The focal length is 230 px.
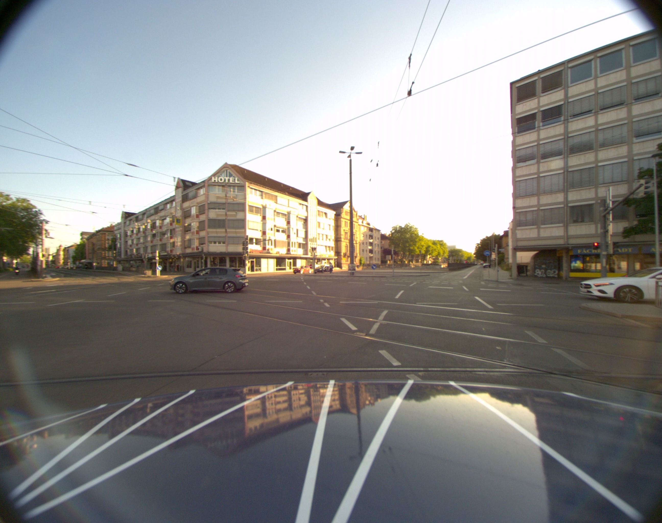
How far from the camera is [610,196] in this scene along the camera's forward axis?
63.1 ft

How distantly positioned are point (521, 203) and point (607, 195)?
6097mm

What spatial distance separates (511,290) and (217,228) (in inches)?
1640

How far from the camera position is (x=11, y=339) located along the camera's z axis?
519 centimetres

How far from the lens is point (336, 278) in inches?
930

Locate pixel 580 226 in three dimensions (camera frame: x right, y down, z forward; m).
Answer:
(21.65, -3.29, 20.32)

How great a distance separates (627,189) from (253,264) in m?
54.2

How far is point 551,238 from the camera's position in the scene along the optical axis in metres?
21.4

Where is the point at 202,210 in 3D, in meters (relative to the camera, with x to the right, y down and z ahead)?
(-23.61, -9.71, 42.18)

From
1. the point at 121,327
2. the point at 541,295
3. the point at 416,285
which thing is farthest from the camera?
the point at 416,285

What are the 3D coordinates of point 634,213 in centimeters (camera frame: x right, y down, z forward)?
(2396, -398, 1842)

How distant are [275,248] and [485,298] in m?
40.1

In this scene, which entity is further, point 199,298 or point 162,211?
point 162,211

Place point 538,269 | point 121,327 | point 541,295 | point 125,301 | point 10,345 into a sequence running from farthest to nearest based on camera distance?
point 538,269, point 541,295, point 125,301, point 121,327, point 10,345

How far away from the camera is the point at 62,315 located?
7.50 metres

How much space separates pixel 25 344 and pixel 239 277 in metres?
8.04

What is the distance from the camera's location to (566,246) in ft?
63.9

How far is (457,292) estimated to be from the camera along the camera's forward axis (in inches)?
532

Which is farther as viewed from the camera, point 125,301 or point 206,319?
point 125,301

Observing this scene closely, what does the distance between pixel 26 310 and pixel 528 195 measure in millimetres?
34125

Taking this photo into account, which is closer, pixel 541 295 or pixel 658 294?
pixel 658 294

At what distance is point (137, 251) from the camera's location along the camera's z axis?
224 ft

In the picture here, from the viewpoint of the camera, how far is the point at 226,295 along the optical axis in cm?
1254
